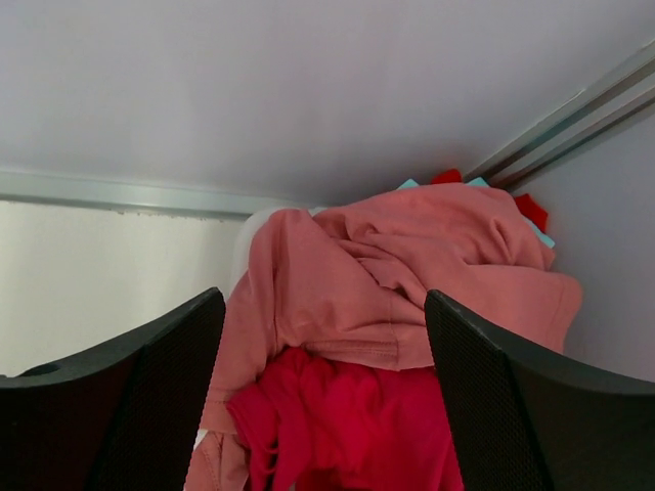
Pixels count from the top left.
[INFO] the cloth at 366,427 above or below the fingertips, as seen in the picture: below
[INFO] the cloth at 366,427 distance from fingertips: 0.17 m
